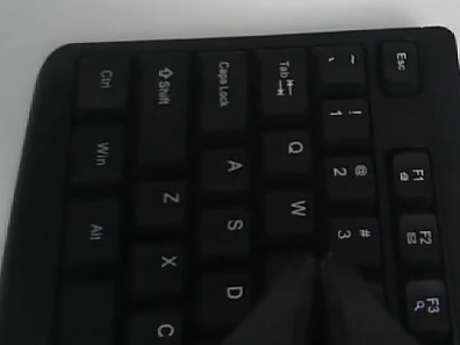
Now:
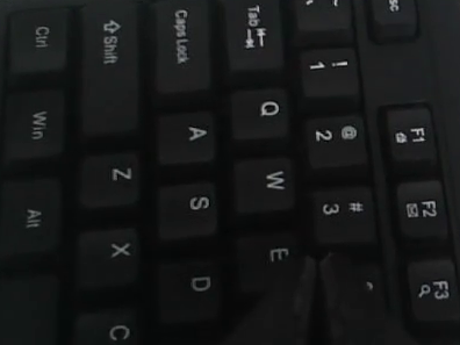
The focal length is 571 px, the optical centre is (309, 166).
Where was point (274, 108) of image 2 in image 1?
[299, 147]
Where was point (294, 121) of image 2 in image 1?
[315, 159]
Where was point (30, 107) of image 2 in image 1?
[95, 138]
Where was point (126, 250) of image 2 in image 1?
[173, 261]
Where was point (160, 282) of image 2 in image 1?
[201, 290]
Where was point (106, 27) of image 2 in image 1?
[161, 73]
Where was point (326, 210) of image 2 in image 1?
[340, 235]
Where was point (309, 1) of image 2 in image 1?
[331, 59]
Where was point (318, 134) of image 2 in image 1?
[335, 170]
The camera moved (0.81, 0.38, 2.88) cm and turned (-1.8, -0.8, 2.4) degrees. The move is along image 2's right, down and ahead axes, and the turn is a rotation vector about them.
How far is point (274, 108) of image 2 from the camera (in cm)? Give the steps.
Match in image 1: (299, 147)
Lens distortion: small
With the camera's turn undone = (299, 147) rotated by (1.8, 0.8, -2.4) degrees = (306, 129)
Disparity in x = 306 - 274 = 32 px
Pixels from centre = 306 - 309 = -3 px
Depth = (focal length · move right - pixels from centre · move ahead) / disparity = (571 · 0.81 - (-3) · 2.88) / 32 = (462.51 - (-8.64)) / 32 = 471.15 / 32 = 14.7 cm
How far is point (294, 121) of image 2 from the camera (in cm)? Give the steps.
Match in image 1: (315, 159)
Lens distortion: small
With the camera's turn undone = (315, 159) rotated by (1.8, 0.8, -2.4) degrees = (322, 141)
Disparity in x = 322 - 294 = 28 px
Pixels from centre = 322 - 309 = 13 px
Depth = (focal length · move right - pixels from centre · move ahead) / disparity = (571 · 0.81 - 13 · 2.88) / 28 = (462.51 - 37.44) / 28 = 425.07 / 28 = 15.2 cm
